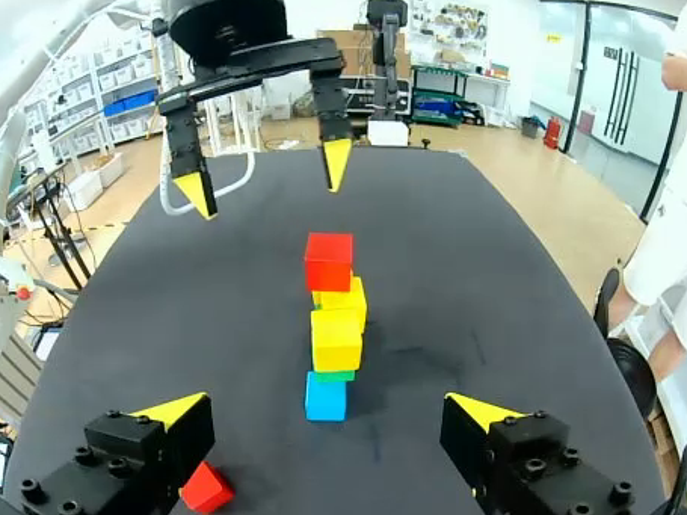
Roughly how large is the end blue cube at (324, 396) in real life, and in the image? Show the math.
Real size ≈ 2.9 cm
Opposite edges: (305, 396), (345, 396)
Apparent size = 345 - 305 = 40 px
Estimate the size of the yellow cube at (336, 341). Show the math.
Real size ≈ 3.9 cm
Opposite edges: (336, 310), (336, 370)
Apparent size = 370 - 310 = 60 px
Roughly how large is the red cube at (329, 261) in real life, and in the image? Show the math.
Real size ≈ 3.9 cm
Opposite edges: (329, 233), (329, 290)
Apparent size = 290 - 233 = 57 px
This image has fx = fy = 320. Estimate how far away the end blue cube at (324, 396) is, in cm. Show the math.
Distance from the camera = focal length * real size / apparent size = 320 * 2.9 / 40 = 23.2 cm
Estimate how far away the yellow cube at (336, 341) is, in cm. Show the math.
Distance from the camera = focal length * real size / apparent size = 320 * 3.9 / 60 = 20.8 cm
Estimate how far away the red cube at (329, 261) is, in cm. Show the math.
Distance from the camera = focal length * real size / apparent size = 320 * 3.9 / 57 = 21.9 cm
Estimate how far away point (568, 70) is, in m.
2.650
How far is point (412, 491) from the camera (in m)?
0.197
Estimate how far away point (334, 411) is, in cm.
23.2
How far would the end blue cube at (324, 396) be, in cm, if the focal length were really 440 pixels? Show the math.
Distance from the camera = focal length * real size / apparent size = 440 * 2.9 / 40 = 31.9 cm
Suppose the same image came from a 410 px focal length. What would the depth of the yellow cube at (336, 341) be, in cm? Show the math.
Distance from the camera = focal length * real size / apparent size = 410 * 3.9 / 60 = 26.6 cm
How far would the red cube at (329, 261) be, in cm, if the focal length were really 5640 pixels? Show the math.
Distance from the camera = focal length * real size / apparent size = 5640 * 3.9 / 57 = 385.9 cm
